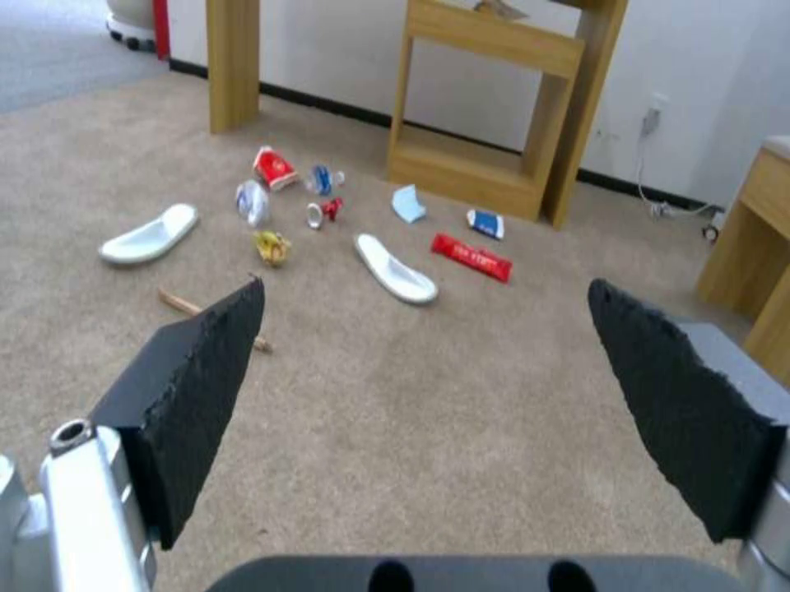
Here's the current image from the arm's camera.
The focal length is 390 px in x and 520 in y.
How far does the camera sit from the white slipper at pixel (x=407, y=284)? [meters] Digits only. Answer: 0.945
How long is it, the white slipper at pixel (x=407, y=284)? [meters] Digits only. Answer: 0.242
I'm trying to figure out if the wooden stick or the small bottle at pixel (x=319, y=182) is closer to the camera. Which? Answer: wooden stick
